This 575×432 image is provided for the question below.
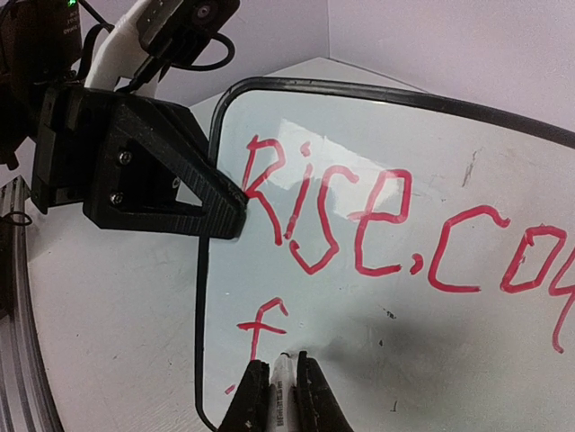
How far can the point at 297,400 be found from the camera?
0.242 feet

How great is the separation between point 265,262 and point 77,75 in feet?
0.516

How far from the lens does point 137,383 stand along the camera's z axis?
214mm

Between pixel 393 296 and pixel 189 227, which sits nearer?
pixel 393 296

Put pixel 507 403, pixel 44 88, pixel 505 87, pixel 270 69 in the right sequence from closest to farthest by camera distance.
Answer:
1. pixel 507 403
2. pixel 44 88
3. pixel 505 87
4. pixel 270 69

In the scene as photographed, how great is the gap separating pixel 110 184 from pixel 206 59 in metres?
0.498

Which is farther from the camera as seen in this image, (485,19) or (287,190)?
(485,19)

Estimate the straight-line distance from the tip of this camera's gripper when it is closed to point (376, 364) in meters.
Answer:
0.045

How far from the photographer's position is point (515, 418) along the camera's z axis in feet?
0.292

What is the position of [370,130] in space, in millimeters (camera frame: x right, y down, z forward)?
(32, -30, 103)

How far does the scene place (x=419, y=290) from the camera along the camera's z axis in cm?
10.4

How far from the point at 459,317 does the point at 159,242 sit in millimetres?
298

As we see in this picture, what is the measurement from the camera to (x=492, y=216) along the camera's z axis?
0.293 ft

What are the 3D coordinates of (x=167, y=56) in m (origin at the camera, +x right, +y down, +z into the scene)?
(-0.057, -0.080, 0.135)

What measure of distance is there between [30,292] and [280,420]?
1.222ft

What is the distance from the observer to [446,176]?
0.311 feet

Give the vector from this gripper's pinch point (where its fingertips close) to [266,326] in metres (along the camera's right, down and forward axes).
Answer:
(-0.009, -0.001, 0.042)

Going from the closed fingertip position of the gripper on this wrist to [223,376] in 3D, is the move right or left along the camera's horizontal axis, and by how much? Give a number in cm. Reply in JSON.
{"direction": "left", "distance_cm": 3.4}

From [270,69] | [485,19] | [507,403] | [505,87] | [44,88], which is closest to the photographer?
[507,403]

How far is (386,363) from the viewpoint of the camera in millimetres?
113

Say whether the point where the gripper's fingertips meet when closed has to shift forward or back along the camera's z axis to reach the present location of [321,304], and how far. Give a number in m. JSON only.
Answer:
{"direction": "forward", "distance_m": 0.028}

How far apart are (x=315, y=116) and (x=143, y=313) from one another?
0.242 m

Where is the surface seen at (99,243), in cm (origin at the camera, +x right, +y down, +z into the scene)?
(-21.6, 3.2, 32.6)

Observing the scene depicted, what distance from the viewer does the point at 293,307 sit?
128 millimetres

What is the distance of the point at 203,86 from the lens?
1.858 ft

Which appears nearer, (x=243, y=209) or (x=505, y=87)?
(x=243, y=209)

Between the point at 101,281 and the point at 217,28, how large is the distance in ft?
0.893
